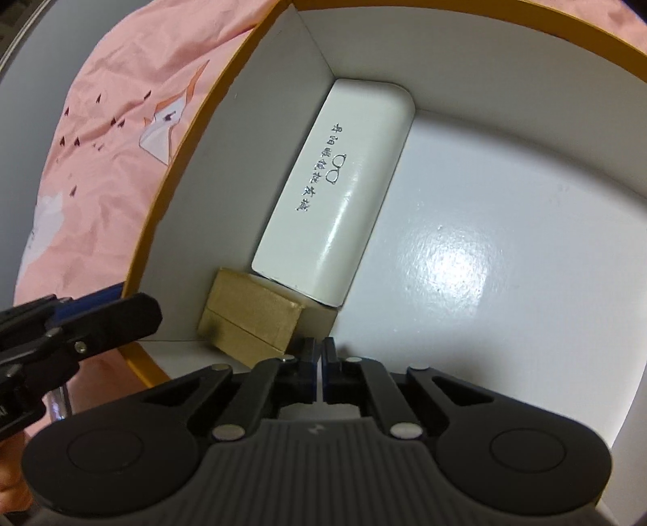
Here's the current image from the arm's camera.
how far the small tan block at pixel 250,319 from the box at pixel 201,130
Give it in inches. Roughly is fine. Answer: It comes to 4 inches.
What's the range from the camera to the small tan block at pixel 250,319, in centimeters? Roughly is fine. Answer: I'd estimate 14 centimeters.
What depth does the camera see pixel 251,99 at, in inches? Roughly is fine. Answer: Somewhere near 5 inches.
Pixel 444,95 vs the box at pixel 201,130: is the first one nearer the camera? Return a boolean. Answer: False
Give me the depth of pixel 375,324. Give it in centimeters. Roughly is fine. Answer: It's roughly 18 centimeters from the lens.
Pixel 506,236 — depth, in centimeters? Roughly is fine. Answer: About 16 centimeters.
